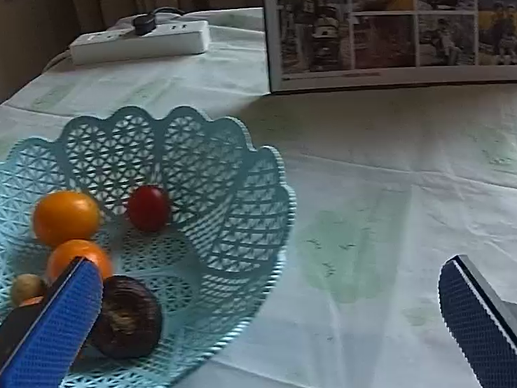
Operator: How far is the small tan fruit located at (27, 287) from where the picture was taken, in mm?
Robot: Estimated at 201 mm.
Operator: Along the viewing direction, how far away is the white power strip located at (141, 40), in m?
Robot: Its depth is about 0.511 m.
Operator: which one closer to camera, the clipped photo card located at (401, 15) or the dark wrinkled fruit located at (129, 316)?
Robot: I'd say the dark wrinkled fruit.
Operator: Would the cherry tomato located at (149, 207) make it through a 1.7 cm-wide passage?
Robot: no
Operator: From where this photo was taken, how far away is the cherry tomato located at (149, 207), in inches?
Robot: Looks like 10.2 in.
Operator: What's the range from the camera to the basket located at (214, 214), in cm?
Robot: I'd say 26.1 cm.
